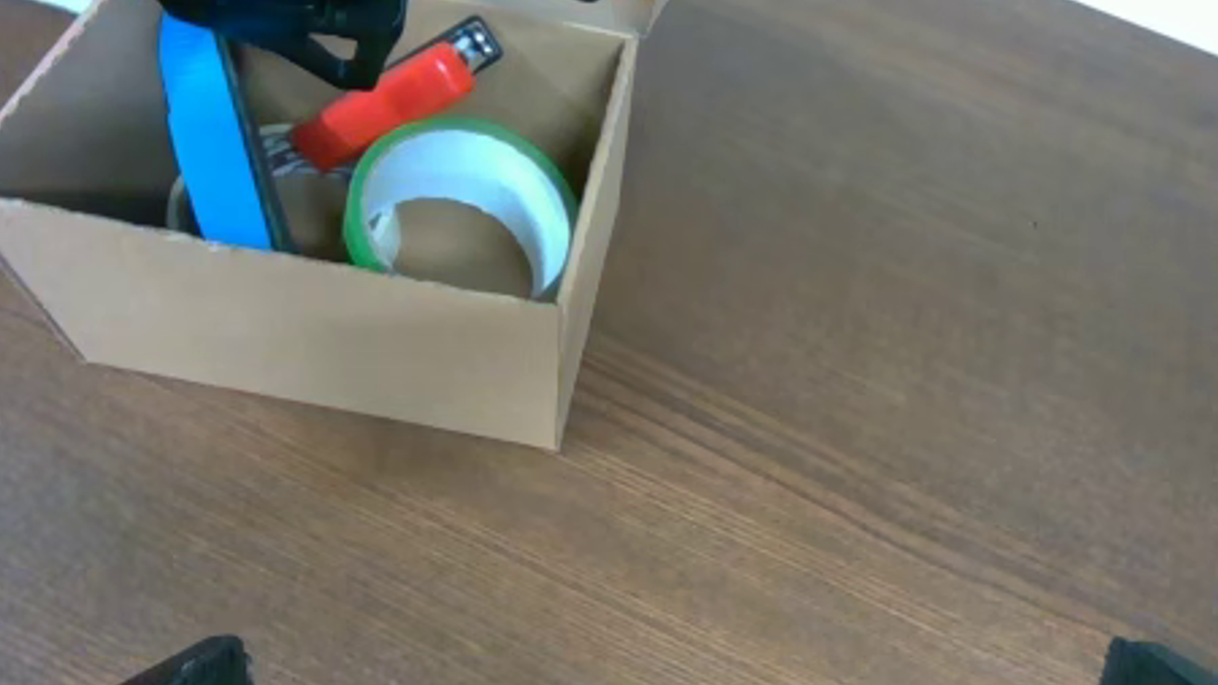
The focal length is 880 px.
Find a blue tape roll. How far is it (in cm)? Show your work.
Position in the image: (220, 158)
Opposite edges: (173, 147), (248, 124)
Size in pixels = sqrt((248 - 173)^2 + (147 - 124)^2) = 78 px
Actual size ≈ 2.6 cm
Distance = focal length * actual size / size in pixels = 880 * 2.6 / 78 = 29.3 cm
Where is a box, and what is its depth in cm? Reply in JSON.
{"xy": [293, 326], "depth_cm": 29.8}
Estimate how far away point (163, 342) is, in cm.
32.2
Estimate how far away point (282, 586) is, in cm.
31.5
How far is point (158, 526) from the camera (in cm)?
31.9
